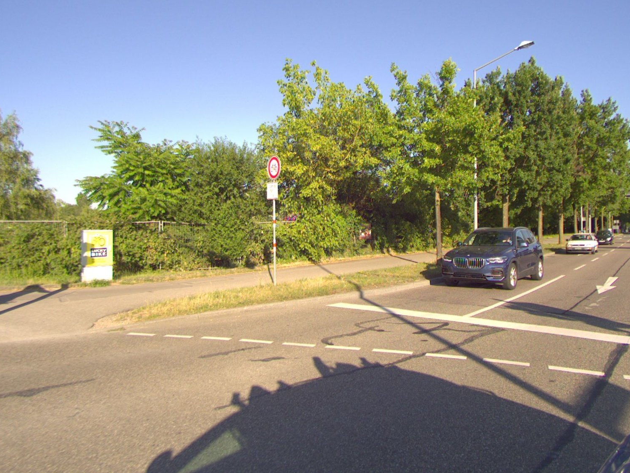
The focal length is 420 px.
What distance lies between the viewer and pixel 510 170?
23.4 m

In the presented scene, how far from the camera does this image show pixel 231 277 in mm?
13453

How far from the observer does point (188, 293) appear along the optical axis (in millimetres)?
10311

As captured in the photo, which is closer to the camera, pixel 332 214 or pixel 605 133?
pixel 332 214

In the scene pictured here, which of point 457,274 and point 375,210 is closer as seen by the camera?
point 457,274

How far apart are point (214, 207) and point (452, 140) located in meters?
9.92

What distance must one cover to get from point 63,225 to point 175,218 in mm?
4086

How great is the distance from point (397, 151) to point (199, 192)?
8184 mm

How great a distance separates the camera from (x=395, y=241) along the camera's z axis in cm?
2473

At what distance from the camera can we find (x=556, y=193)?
3222 cm

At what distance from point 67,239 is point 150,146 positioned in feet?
16.2

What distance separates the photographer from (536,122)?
22.7m

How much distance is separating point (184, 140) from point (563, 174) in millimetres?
28697

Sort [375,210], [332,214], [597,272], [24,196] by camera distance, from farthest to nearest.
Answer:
[24,196] → [375,210] → [332,214] → [597,272]

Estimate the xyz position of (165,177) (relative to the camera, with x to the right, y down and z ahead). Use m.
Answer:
(-6.03, -2.31, 16.70)

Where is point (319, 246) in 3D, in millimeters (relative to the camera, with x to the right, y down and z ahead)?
(210, 427, 18150)

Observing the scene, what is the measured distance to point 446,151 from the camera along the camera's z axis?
1686 centimetres

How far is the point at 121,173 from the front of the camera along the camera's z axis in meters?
16.5

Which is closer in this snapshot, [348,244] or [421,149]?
[421,149]

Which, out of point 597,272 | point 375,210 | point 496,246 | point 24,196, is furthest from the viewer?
point 24,196

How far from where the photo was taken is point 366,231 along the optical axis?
2272cm

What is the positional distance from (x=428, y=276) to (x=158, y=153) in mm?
12219

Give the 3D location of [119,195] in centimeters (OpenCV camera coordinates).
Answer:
(-747, -149, 1574)
